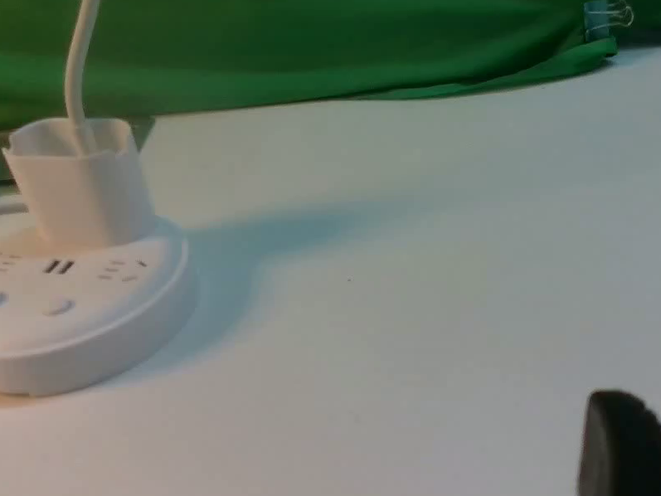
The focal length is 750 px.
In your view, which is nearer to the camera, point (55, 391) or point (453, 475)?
point (453, 475)

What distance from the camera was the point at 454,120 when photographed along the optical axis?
1.870ft

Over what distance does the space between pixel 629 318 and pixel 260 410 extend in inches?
7.13

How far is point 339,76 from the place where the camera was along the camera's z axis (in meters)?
0.616

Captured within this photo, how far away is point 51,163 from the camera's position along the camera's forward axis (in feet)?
1.310

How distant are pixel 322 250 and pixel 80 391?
0.149 meters

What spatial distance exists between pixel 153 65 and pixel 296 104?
0.378 feet

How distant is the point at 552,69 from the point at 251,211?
0.287 m

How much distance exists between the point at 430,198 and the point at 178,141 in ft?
0.734

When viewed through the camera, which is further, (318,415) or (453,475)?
(318,415)

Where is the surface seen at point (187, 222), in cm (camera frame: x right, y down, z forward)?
(-9.1, -1.6, 49.4)

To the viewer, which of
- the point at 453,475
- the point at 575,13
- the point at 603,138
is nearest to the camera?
the point at 453,475

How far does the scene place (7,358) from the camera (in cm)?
36.3

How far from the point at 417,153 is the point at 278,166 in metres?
0.100

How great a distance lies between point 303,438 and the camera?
32.4 cm

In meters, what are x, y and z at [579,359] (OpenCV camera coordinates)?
(0.114, 0.051, 0.335)

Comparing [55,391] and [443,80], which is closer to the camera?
[55,391]

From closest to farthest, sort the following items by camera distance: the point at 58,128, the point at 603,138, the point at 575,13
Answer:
the point at 58,128 < the point at 603,138 < the point at 575,13

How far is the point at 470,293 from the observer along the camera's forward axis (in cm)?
38.9

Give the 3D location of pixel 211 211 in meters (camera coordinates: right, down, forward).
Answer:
(-0.077, -0.024, 0.503)

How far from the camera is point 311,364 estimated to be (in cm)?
36.3

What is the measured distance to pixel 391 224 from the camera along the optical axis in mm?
458

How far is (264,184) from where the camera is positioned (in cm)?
52.3
